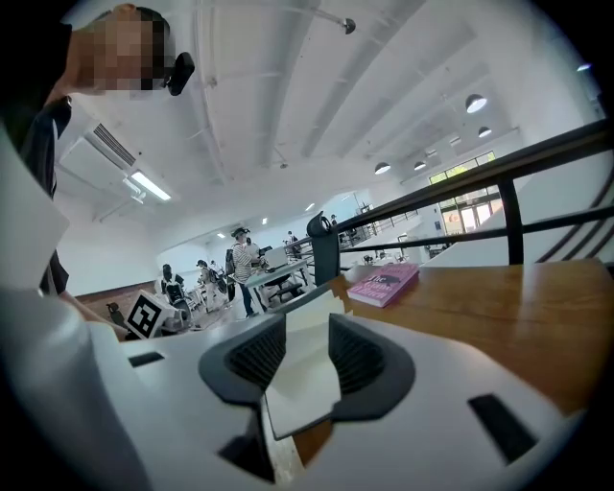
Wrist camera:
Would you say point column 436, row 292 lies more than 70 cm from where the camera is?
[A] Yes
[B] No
B
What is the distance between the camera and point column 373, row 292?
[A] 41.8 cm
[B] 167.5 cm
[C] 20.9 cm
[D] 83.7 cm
A
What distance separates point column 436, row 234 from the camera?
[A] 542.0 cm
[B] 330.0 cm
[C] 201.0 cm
A
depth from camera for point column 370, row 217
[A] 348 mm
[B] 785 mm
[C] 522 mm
B
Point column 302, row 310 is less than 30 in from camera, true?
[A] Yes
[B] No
A
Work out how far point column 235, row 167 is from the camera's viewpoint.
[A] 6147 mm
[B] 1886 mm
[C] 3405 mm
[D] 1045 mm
C
